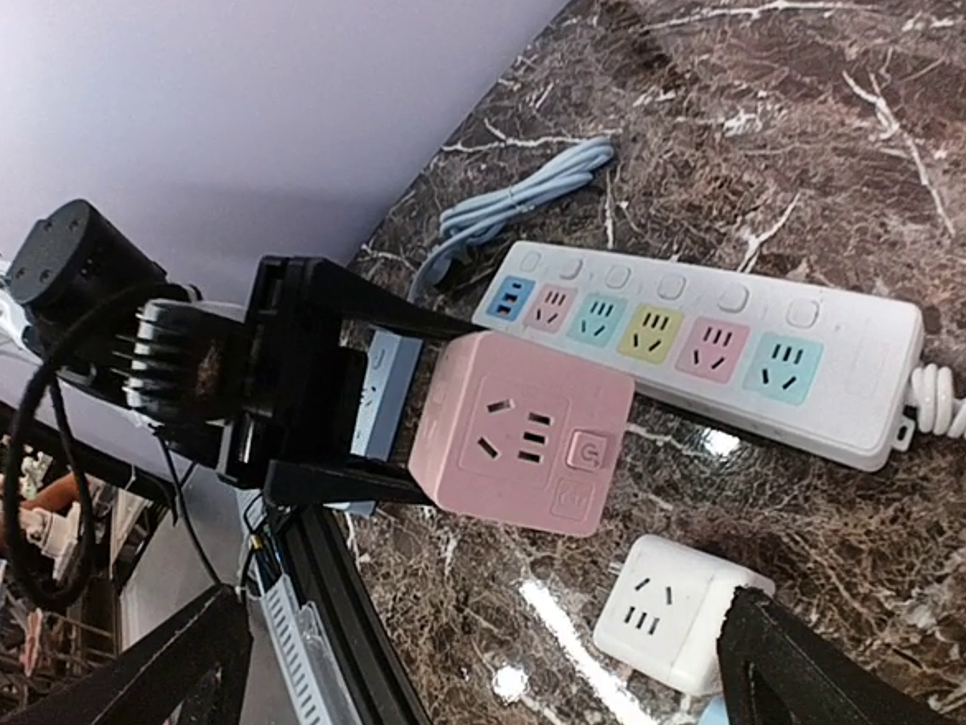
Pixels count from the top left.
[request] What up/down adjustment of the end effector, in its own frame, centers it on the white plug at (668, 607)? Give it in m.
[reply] 0.099 metres down
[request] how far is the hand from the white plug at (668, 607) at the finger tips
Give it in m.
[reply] roughly 0.145 metres
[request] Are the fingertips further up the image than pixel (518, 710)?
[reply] yes
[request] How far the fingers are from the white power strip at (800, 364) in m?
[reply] roughly 0.215 metres
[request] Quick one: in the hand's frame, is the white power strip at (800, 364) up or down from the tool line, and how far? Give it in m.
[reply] 0.027 metres down
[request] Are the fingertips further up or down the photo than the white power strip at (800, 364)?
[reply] down
